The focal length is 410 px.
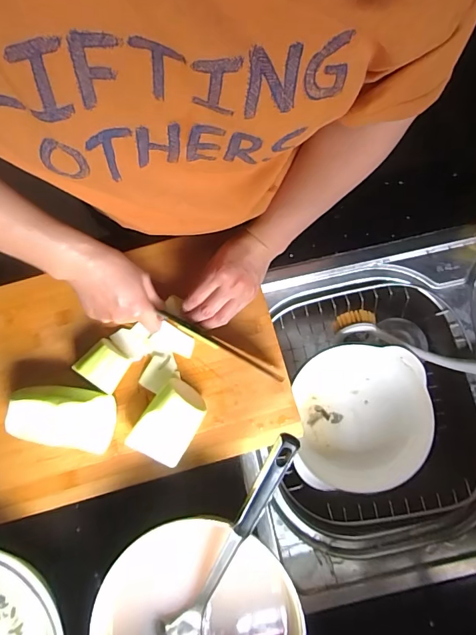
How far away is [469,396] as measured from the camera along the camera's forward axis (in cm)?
55.8

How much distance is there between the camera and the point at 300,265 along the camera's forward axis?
0.569 m

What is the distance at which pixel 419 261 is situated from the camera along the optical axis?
0.569 m

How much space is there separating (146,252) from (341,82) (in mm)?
358

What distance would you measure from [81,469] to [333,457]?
13.86 inches

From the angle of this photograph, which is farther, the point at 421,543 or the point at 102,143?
the point at 421,543

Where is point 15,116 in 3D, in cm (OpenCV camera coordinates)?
(-13.3, -12.0, 23.6)

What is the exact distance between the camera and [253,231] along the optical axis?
1.552 ft

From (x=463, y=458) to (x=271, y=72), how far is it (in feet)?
1.735

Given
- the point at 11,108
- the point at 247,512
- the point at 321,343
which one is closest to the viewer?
the point at 11,108

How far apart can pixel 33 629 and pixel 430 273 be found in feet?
2.024

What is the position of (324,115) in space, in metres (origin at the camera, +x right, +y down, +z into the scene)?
(0.060, -0.142, 0.278)

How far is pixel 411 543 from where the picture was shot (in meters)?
0.520

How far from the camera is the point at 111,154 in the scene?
10.91 inches

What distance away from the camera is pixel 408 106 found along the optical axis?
327 millimetres

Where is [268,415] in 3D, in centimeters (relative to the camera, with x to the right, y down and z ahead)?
(3.7, 12.0, 52.1)

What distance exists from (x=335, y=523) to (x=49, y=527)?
1.189 ft

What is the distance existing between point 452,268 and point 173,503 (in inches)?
19.29

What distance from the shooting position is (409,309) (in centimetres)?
64.4

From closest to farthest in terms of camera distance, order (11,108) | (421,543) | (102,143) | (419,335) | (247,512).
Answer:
(11,108)
(102,143)
(247,512)
(421,543)
(419,335)

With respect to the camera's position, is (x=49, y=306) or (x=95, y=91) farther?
(x=49, y=306)

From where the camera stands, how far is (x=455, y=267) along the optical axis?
57.3 centimetres

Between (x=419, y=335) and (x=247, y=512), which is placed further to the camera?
(x=419, y=335)
